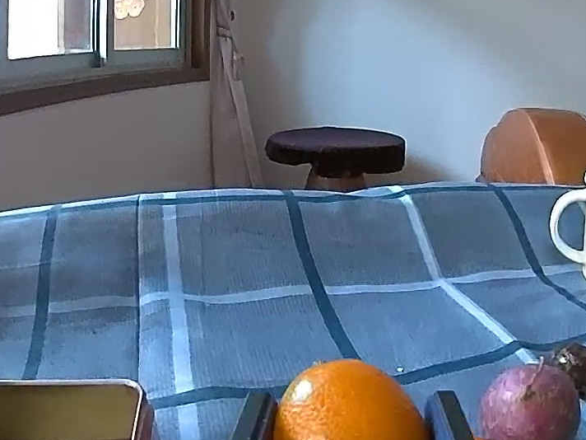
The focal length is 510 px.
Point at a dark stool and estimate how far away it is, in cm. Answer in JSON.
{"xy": [339, 153], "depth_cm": 207.2}
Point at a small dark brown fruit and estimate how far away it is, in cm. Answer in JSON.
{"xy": [581, 362], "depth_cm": 27.3}
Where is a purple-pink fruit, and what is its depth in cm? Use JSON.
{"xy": [531, 403], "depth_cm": 20.4}
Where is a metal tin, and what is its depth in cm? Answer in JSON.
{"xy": [105, 418], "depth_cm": 20.3}
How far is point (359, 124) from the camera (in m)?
2.540
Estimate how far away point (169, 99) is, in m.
1.988
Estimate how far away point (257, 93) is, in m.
2.572
